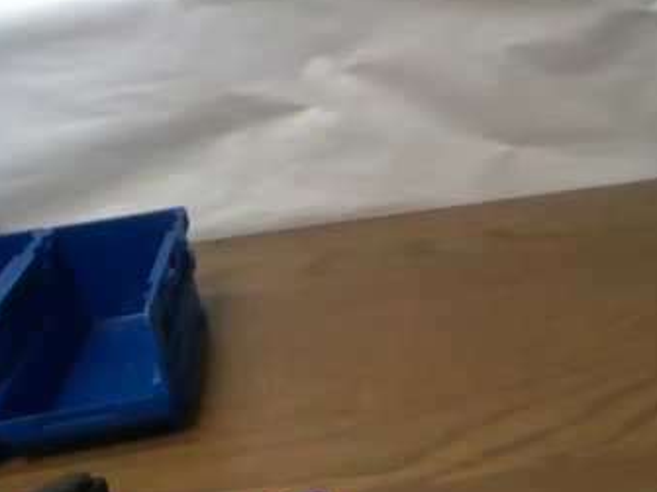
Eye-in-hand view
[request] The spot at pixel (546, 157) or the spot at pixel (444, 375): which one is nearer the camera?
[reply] Pretty sure it's the spot at pixel (444, 375).
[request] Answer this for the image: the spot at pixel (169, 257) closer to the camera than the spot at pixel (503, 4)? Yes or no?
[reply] Yes.
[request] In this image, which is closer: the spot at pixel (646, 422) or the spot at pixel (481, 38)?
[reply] Going with the spot at pixel (646, 422).
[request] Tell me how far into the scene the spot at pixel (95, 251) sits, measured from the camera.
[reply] Around 19.4 inches.
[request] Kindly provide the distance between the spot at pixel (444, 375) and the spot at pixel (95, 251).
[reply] I get 10.6 inches.
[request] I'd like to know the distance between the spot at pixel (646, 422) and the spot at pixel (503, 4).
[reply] They're about 14.5 inches apart.
